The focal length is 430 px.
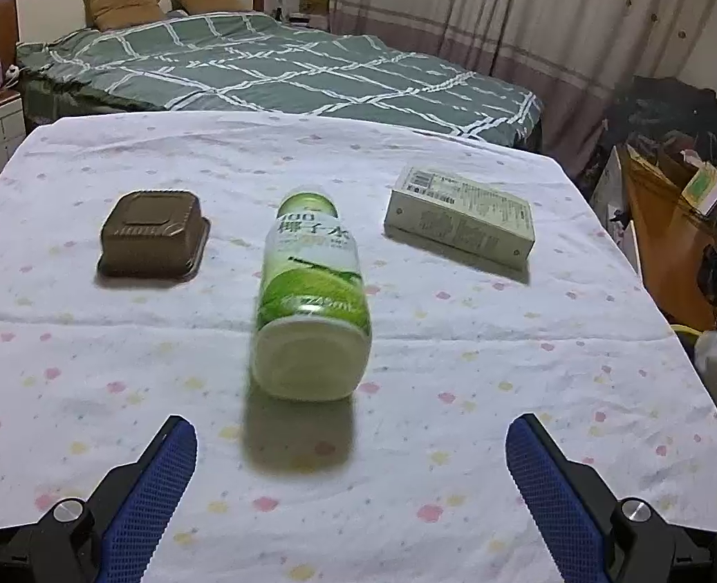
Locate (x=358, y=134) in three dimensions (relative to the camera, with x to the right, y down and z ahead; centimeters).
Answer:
(0.1, -16.7, 43.3)

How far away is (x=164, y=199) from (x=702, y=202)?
191.0 centimetres

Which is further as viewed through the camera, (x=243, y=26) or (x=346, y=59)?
(x=243, y=26)

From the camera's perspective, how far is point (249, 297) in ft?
0.806

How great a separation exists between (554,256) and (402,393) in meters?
0.226

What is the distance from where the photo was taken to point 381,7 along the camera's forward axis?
2742mm

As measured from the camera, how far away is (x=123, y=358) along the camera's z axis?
0.637ft

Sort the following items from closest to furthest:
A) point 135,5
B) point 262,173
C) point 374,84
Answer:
point 262,173 → point 374,84 → point 135,5

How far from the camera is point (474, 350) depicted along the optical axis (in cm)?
24.8

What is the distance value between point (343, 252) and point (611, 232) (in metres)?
1.520

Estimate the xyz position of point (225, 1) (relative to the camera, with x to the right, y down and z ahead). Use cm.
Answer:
(-79.8, -180.2, 208.9)

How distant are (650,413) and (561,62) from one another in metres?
2.977

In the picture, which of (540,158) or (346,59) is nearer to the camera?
(540,158)

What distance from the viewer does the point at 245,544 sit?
5.57 inches

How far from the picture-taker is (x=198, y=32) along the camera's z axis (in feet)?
5.822

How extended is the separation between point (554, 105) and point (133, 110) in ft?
8.627

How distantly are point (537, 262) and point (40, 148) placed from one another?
49.9 cm

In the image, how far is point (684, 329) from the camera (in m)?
0.413

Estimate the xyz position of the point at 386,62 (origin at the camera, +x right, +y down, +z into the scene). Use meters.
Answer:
(0.135, -1.075, 1.792)

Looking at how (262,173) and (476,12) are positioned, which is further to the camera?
(476,12)

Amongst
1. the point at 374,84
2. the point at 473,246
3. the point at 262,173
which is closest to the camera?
the point at 473,246

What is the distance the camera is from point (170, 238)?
0.234 metres

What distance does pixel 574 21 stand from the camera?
2.187 m
